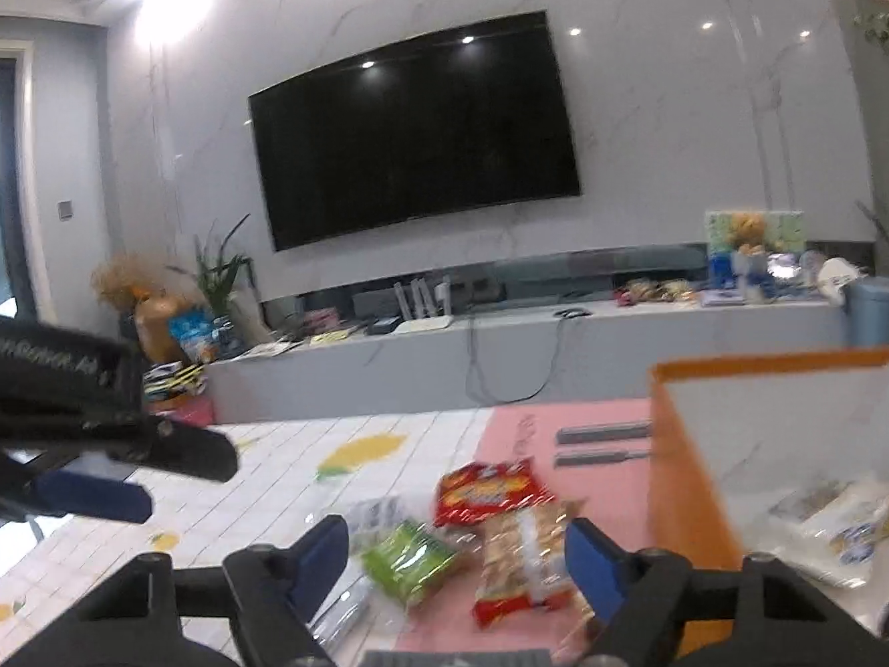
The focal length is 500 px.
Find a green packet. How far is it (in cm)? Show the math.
Pixel: (410, 561)
Opposite edges: (385, 537), (436, 589)
Size in the image = sqrt((436 - 385)^2 + (589 - 537)^2) = 73 px
Real size ≈ 4.8 cm
Depth = focal length * real size / size in the image = 500 * 4.8 / 73 = 32.9 cm
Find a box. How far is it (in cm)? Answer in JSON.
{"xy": [744, 431], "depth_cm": 32.6}
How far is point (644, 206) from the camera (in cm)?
156.9
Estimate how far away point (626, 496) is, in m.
0.388
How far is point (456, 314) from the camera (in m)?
1.814
